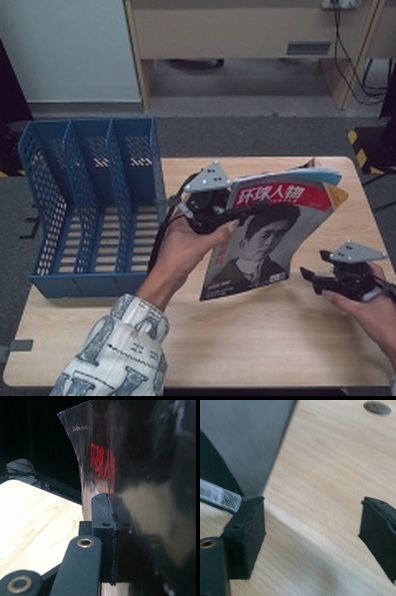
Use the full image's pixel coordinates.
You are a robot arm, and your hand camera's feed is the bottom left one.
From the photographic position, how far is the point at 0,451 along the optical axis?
4.506 feet

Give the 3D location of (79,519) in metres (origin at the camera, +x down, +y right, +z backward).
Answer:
(0.052, -0.046, -0.487)

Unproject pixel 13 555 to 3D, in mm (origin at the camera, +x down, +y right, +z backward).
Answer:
(107, -156, -373)

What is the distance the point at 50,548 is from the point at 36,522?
3.18 inches

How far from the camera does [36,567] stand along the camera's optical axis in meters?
0.362

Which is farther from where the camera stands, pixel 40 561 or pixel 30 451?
pixel 30 451

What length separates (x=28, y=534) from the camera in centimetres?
42.1

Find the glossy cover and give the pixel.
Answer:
(183, 502)

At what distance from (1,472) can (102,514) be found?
1533 mm

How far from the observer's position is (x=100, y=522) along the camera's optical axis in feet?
0.286

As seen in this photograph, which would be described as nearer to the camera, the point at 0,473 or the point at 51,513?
the point at 51,513

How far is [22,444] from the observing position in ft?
5.152

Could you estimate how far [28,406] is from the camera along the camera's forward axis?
139.2cm

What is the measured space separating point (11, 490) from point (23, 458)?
1.211m

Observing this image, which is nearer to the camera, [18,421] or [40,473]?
[18,421]

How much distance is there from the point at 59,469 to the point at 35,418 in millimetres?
386

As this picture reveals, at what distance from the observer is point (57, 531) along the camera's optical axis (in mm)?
444

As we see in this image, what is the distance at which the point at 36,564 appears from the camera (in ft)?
1.204
